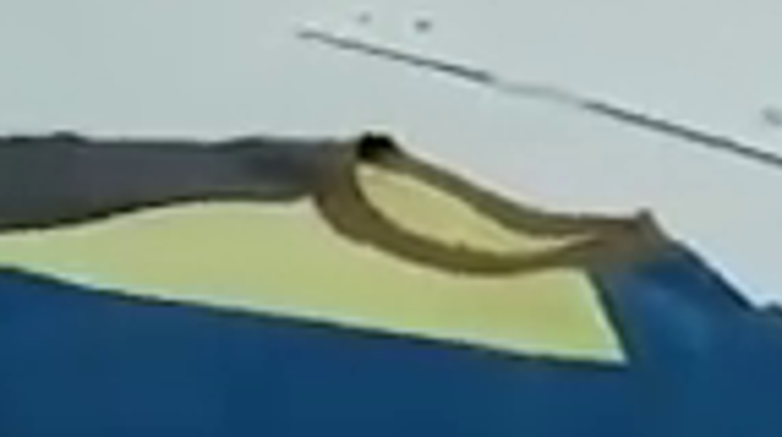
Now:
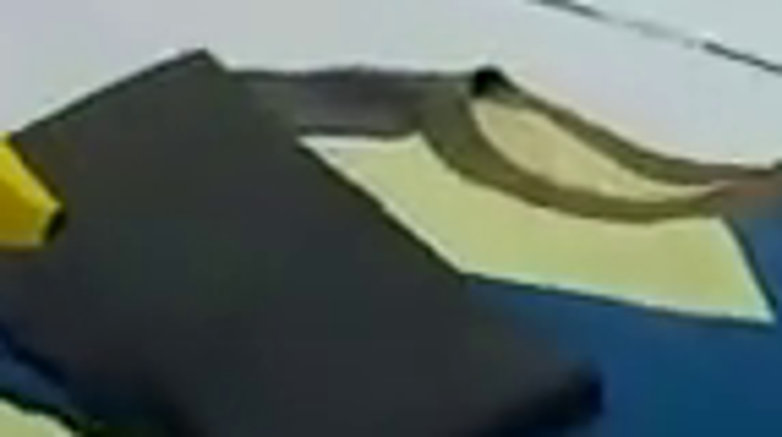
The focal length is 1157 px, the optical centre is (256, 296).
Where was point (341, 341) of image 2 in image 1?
[226, 389]
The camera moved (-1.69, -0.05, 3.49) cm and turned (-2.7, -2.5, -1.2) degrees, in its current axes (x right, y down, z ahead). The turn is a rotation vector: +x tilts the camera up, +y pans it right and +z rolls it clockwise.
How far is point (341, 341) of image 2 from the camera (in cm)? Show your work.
Match in image 1: (226, 389)
Lens distortion: small
Corrected for the turn = (226, 389) rotated by (2.7, 2.5, 1.2) degrees = (275, 334)
Shift in x = 275 - 341 = -66 px
Pixels from centre = 275 - 256 = 19 px
Depth = (focal length · move right - pixels from centre · move ahead) / shift = (1157 · (-1.69) - 19 · 3.49) / (-66) = (-1955.33 - 66.31) / (-66) = -2021.64 / (-66) = 30.6 cm
